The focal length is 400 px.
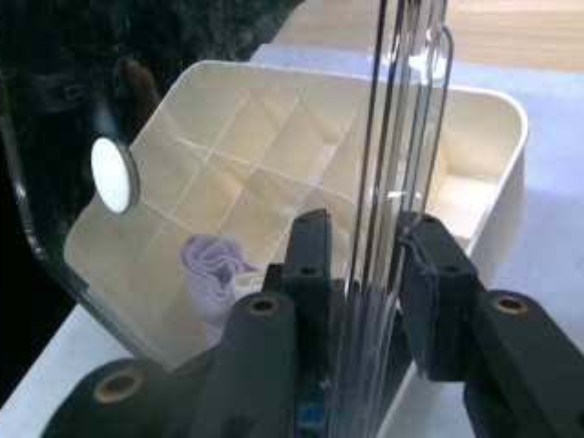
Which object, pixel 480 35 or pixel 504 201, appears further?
pixel 480 35

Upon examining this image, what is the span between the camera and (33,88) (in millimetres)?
260

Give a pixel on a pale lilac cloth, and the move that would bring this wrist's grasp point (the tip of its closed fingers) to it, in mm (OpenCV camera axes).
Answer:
[214,261], offset (-64, 19, 124)

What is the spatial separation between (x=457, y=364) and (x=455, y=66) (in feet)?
0.958

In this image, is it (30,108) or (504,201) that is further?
(30,108)

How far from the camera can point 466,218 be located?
0.240 meters

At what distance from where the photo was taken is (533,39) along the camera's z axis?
0.932 feet

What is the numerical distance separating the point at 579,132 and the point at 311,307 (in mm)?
241

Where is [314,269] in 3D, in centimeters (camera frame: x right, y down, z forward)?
(0.5, 1.0, 7.7)

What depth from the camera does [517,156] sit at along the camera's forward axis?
0.164 metres

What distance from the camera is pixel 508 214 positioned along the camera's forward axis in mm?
191

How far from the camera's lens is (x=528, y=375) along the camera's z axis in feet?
0.166

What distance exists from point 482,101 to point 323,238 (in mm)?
152

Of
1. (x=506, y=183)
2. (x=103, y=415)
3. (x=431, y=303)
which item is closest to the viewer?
(x=103, y=415)

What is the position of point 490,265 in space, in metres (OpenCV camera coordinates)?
(0.103, 0.024, 0.197)

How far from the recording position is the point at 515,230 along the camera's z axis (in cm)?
22.2

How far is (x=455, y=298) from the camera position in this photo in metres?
0.073

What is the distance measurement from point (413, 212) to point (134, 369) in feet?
0.214
